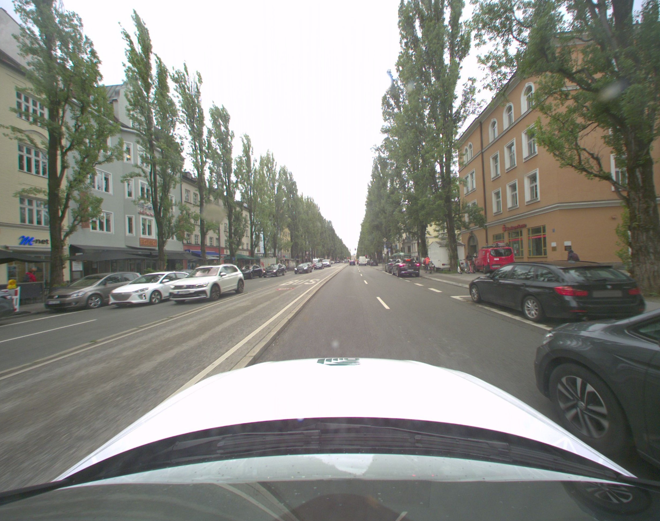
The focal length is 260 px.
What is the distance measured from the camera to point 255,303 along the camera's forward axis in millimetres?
9156

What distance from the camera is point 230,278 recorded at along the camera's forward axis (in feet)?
43.3

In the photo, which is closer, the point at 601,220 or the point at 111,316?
the point at 111,316

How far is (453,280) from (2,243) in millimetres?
29416

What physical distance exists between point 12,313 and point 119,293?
2925 mm

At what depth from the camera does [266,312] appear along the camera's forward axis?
7530 mm

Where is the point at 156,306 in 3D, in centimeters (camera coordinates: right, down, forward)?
(-736, 192, 1118)

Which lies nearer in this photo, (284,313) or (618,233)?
(284,313)

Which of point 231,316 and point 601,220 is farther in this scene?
point 601,220

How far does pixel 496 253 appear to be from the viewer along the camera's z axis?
18682 mm

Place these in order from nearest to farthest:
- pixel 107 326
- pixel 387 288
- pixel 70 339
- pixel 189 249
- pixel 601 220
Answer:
pixel 70 339, pixel 107 326, pixel 387 288, pixel 601 220, pixel 189 249

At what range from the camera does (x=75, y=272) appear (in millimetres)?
21906

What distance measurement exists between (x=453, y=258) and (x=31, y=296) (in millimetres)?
28158

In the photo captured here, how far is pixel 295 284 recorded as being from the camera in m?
16.5

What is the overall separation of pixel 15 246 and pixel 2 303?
562 inches

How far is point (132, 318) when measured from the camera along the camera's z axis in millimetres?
8319

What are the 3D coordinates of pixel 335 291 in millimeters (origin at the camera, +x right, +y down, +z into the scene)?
(272, 1517, 12985)

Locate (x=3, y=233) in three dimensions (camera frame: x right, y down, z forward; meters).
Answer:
(-21.56, -1.73, 17.50)

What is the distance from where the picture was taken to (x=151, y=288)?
11.6 m

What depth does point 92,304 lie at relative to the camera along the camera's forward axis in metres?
11.6

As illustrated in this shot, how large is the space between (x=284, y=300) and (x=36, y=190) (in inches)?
908

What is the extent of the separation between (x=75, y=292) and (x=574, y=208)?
2989 centimetres

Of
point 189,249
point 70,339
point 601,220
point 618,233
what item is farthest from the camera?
point 189,249
